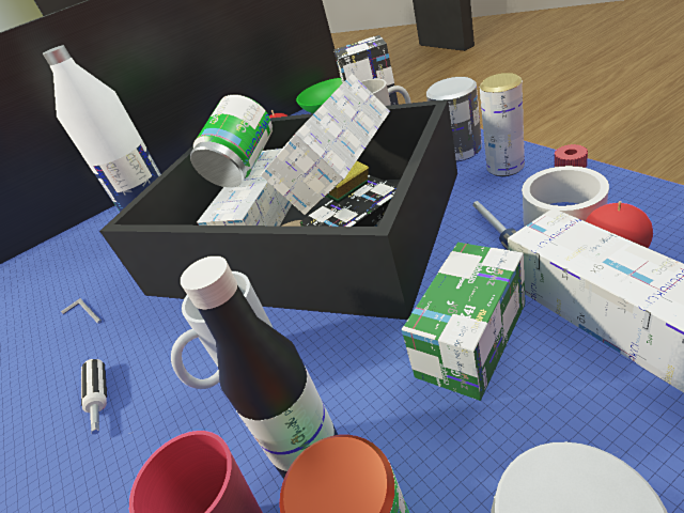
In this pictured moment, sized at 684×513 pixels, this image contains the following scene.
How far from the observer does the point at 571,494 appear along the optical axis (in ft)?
0.796

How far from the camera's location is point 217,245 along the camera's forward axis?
0.565 metres

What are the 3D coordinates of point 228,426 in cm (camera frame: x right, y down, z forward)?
(-11.5, 17.2, 48.8)

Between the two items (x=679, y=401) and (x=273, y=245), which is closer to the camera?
(x=679, y=401)

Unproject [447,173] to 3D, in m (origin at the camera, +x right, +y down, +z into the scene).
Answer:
(0.147, -0.116, 0.675)

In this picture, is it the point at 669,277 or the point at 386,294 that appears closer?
the point at 669,277

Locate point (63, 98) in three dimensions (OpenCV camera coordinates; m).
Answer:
(-0.387, -0.219, 0.672)

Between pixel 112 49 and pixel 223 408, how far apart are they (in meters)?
0.703

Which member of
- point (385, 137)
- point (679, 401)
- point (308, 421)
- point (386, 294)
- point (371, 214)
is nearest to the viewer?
point (308, 421)

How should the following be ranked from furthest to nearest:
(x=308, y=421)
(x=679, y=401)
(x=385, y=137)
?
(x=385, y=137) → (x=679, y=401) → (x=308, y=421)

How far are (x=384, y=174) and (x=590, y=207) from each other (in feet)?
1.060

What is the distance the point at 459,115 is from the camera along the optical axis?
0.712 m

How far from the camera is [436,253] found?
1.997ft

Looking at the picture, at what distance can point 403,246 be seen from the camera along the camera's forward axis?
50.8 cm

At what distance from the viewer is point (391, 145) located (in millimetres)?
729

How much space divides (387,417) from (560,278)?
0.208 metres

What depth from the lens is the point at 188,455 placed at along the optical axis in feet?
1.215

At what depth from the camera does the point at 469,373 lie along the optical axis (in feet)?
1.371

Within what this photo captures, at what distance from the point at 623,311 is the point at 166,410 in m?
0.461

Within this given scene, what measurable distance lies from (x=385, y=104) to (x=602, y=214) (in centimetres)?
43.1

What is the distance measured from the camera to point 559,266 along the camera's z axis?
447 mm

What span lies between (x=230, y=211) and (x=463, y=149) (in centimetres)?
36.5
